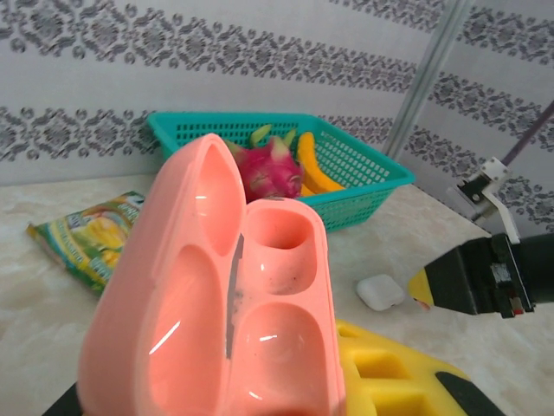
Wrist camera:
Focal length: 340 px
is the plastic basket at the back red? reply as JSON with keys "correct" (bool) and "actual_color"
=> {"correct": false, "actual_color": "teal"}
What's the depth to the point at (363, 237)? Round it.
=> 55 centimetres.
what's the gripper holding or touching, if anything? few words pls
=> an open pink plastic case
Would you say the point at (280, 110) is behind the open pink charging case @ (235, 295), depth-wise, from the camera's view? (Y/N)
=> Y.
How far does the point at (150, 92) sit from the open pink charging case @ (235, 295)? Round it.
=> 48 centimetres.
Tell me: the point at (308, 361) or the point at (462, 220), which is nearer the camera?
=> The point at (308, 361).
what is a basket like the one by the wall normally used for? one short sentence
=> It's normally used for holding or carrying things like fruit and vegetables.
